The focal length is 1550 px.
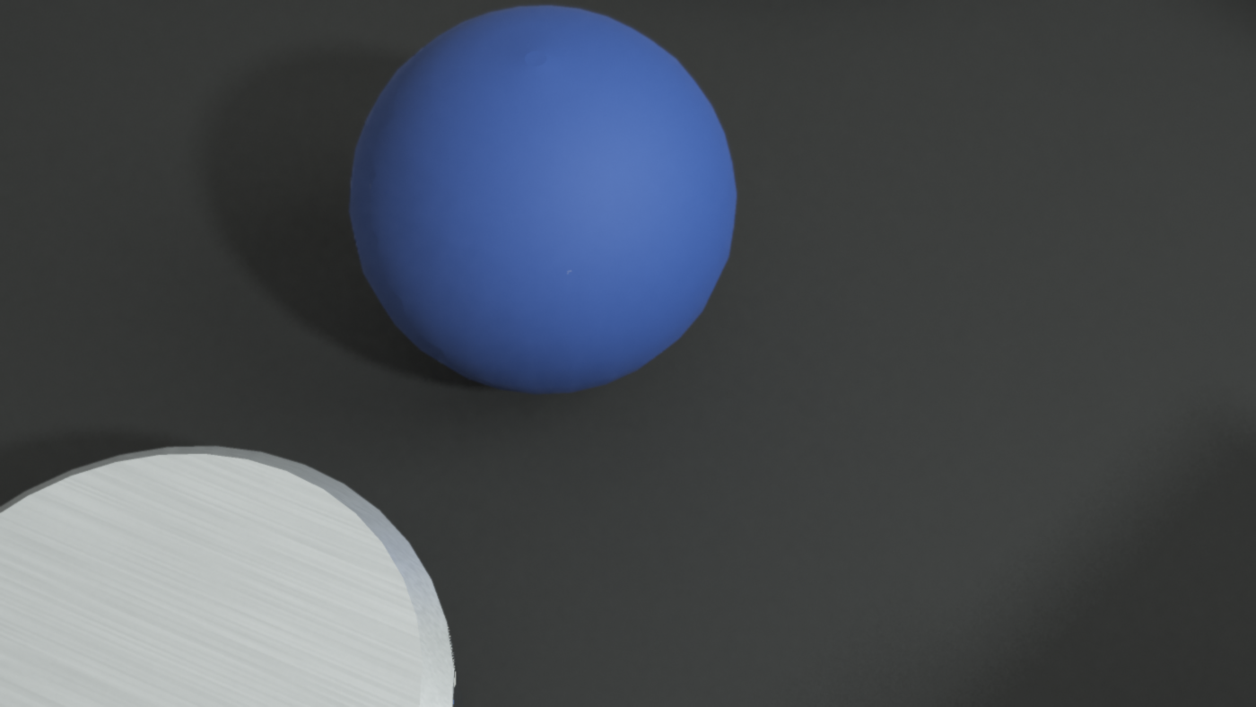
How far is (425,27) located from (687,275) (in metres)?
0.124

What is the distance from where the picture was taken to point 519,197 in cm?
23.7

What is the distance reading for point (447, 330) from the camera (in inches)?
9.87

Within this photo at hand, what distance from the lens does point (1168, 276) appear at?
0.997 feet

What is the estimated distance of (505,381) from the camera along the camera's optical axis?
26.0 centimetres

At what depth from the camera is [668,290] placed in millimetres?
250

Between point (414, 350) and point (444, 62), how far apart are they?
0.065 metres

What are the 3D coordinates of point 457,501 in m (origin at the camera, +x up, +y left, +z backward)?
(-0.026, 0.030, -0.273)

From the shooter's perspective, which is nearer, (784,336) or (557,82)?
(557,82)

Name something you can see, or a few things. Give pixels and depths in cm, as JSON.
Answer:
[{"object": "ball", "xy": [543, 199], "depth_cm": 23.7}]

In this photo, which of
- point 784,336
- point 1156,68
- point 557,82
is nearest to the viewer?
point 557,82

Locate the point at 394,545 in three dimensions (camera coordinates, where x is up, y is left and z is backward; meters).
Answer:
(-0.028, 0.035, -0.230)

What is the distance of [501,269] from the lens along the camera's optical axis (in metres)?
0.240

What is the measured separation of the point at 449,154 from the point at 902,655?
110 mm

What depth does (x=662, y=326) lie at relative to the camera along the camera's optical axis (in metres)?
0.255

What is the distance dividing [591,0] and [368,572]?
17.1 centimetres

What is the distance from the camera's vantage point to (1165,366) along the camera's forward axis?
291 mm

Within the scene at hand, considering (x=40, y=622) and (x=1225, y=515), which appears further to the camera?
(x=1225, y=515)
